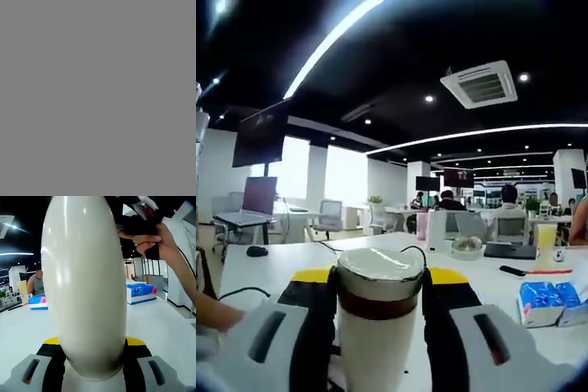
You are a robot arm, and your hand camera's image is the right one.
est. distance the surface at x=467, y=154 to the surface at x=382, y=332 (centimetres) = 595
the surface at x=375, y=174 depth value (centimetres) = 623
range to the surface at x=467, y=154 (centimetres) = 526
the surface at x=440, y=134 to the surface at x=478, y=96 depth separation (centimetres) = 235
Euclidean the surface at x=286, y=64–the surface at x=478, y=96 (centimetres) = 297
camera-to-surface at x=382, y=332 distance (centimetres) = 8
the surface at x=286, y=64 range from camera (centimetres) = 167
